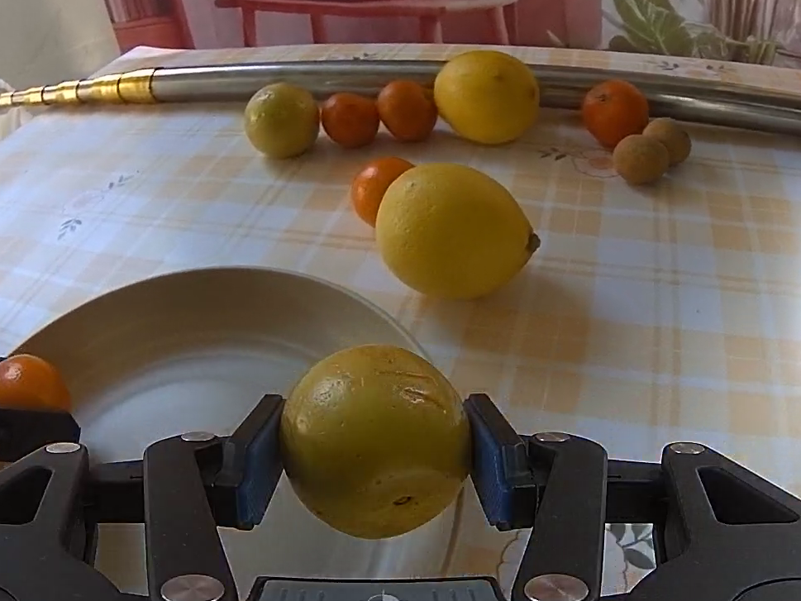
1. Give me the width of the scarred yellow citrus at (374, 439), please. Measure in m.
About 0.038 m across.
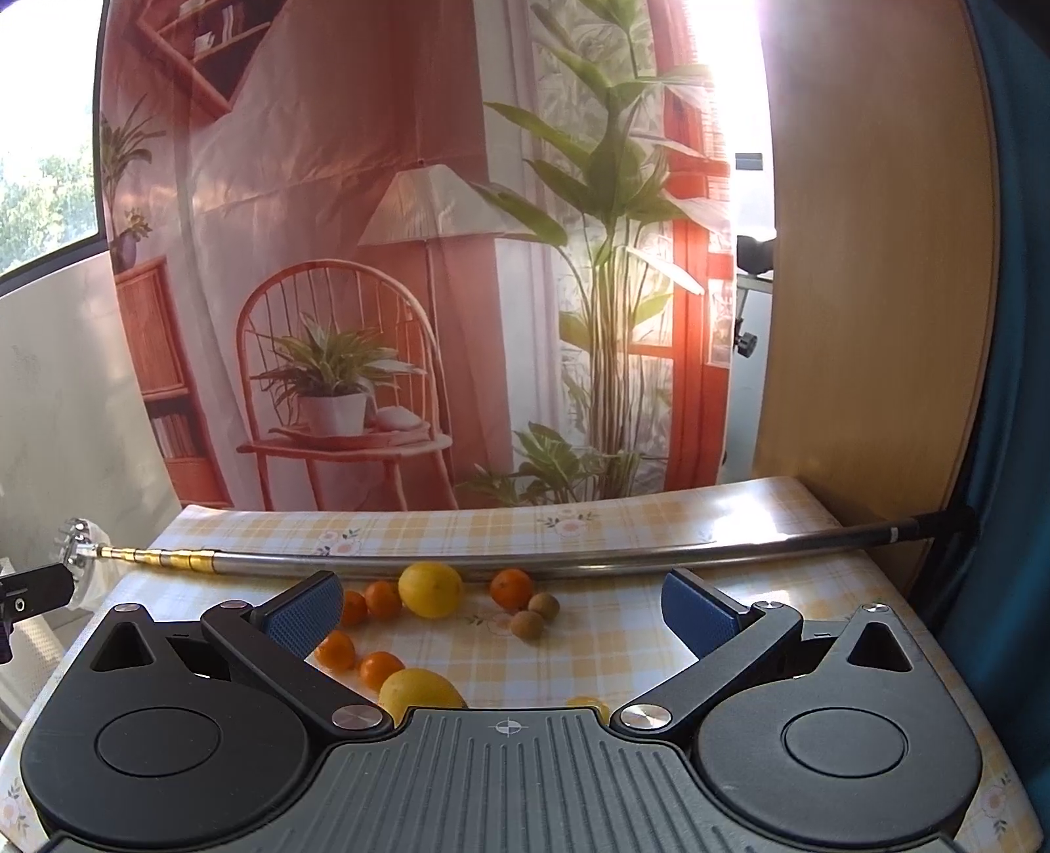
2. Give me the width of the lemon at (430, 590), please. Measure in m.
About 0.062 m across.
